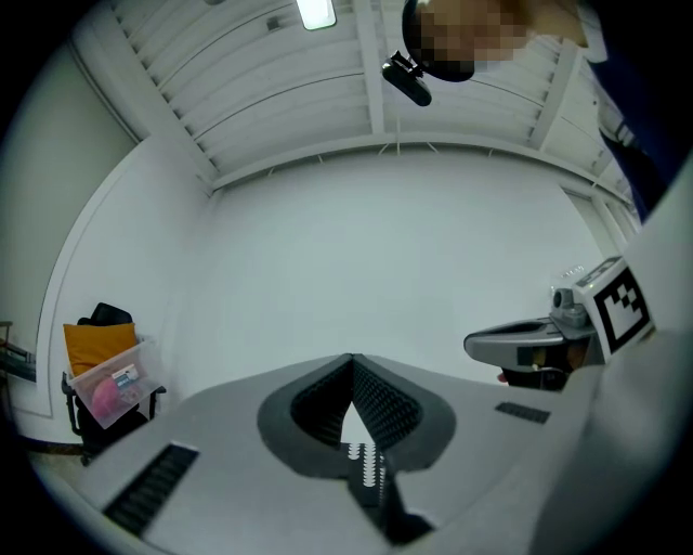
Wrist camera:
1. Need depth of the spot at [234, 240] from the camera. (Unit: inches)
45.9 inches.
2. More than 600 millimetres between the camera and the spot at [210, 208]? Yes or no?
Yes.
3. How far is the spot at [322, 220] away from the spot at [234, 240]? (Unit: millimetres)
769 millimetres.
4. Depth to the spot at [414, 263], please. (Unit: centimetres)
83.4 centimetres.
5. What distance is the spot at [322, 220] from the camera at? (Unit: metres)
1.068 metres.
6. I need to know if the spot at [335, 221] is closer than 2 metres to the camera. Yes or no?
Yes.
